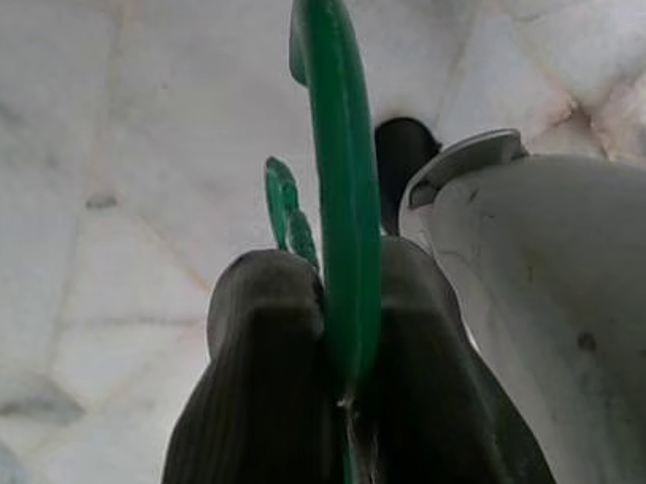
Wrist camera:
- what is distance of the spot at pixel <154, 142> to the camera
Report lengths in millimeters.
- About 616 mm.
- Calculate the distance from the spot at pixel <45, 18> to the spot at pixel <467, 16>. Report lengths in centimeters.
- About 39.4 cm.
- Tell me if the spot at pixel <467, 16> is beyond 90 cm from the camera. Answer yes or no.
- No.
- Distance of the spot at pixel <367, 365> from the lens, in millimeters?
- About 67 mm.
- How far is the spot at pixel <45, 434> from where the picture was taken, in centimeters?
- About 69.9 cm.
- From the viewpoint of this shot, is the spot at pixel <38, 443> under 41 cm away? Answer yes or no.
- No.
